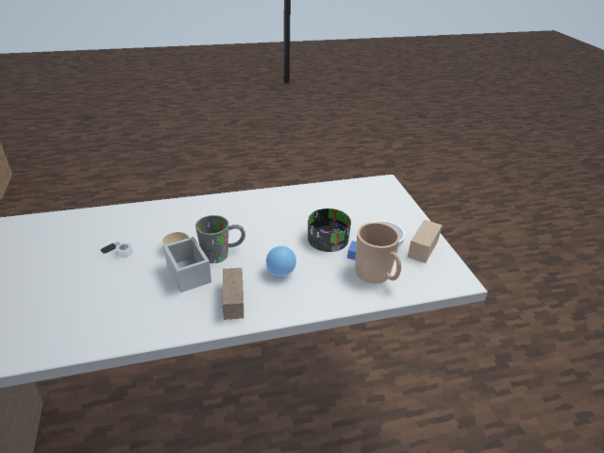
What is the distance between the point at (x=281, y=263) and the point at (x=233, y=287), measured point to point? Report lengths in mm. 116 mm
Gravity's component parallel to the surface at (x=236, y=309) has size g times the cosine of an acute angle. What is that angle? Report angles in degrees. 1 deg
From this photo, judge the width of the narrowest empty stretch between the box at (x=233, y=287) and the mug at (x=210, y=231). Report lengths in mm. 67 mm
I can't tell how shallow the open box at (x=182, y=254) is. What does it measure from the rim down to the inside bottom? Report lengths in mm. 53 mm
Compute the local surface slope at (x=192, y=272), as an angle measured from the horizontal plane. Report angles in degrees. 89 deg
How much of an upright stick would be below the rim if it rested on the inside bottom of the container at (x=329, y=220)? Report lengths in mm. 52 mm
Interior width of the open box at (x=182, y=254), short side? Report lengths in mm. 55 mm
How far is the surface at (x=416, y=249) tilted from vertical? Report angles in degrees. 0 deg
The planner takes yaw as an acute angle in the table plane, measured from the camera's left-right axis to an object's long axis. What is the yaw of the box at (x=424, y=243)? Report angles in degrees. 60 deg
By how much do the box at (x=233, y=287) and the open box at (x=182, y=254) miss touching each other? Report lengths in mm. 27 mm
